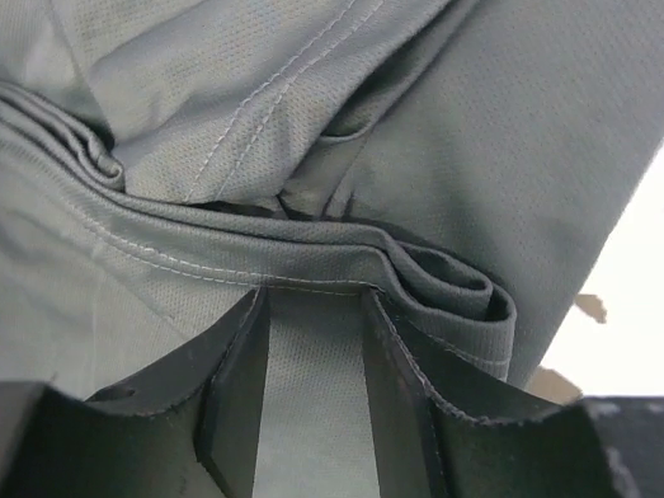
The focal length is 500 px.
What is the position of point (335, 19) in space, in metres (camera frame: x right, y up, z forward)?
(0.001, 0.053, 0.114)

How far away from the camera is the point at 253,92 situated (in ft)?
0.406

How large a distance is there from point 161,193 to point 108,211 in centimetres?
2.4

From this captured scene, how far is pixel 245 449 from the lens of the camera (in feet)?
0.344

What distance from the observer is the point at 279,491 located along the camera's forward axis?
18.7 cm

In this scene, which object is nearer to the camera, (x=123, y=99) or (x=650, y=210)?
(x=650, y=210)

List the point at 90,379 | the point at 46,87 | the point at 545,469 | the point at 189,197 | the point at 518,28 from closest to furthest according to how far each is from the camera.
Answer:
the point at 545,469 → the point at 518,28 → the point at 189,197 → the point at 46,87 → the point at 90,379

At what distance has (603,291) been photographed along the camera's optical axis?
130 mm

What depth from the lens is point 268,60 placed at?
0.396 feet

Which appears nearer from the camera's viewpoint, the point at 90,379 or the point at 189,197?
the point at 189,197

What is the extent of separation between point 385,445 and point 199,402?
1.86 inches

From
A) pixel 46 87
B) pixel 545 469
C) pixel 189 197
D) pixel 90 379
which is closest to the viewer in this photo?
pixel 545 469

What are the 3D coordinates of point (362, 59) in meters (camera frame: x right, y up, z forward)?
(0.007, 0.043, 0.114)

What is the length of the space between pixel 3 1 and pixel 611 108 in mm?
177

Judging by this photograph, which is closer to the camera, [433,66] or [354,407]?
[433,66]

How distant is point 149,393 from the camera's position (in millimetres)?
72

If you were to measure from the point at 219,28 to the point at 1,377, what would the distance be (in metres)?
0.198

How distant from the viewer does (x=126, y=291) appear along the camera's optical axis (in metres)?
0.176

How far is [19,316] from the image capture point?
0.204 meters

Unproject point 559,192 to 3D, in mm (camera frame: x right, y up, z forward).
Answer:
(55, 14, 121)

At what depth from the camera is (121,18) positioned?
13.2 cm

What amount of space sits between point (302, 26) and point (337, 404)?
0.116 m

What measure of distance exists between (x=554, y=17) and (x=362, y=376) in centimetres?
11.3
